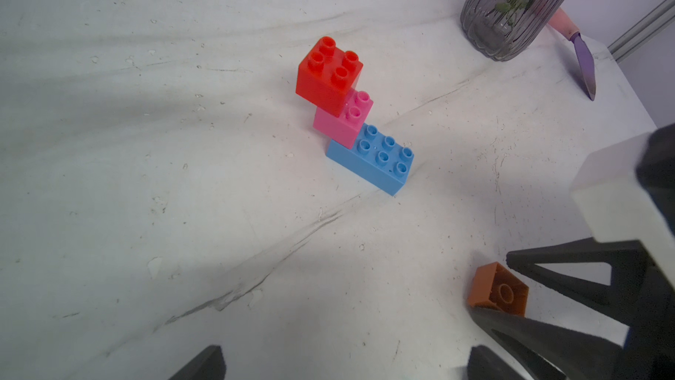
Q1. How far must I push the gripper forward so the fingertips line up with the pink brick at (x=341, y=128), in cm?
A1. 11.5 cm in the pointing direction.

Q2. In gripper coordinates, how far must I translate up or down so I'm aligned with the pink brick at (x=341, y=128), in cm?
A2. Shift 6.3 cm up.

